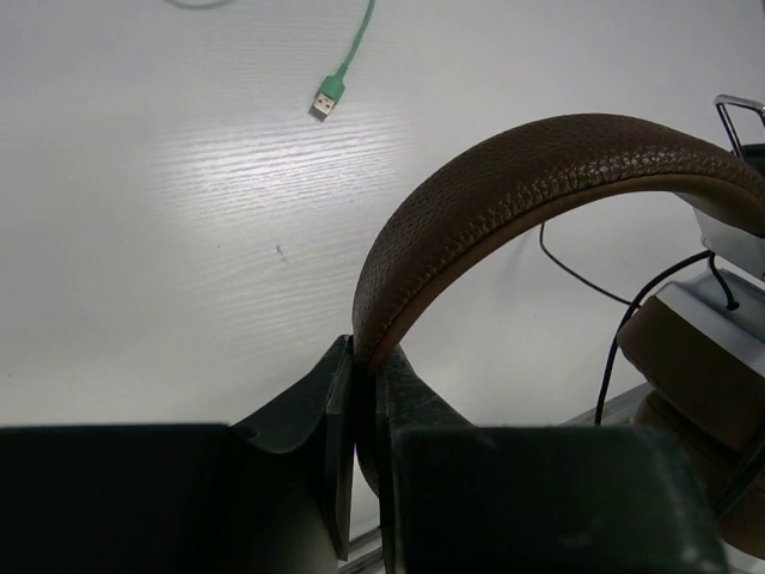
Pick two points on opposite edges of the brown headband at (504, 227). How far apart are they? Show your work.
Real span ~ 9.0 cm
Opposite edges: (360, 276), (725, 152)
Apparent span = sqrt((725 - 360)**2 + (276 - 152)**2) = 385 px
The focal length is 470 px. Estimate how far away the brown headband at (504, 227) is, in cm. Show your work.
Depth = focal length * real span / apparent span = 470 * 9.0 / 385 = 11.0 cm
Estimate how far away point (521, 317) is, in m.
0.378
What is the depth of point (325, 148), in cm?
31.9
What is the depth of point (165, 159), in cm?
27.5
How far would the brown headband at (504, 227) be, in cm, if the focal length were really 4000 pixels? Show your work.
Depth = focal length * real span / apparent span = 4000 * 9.0 / 385 = 93.5 cm
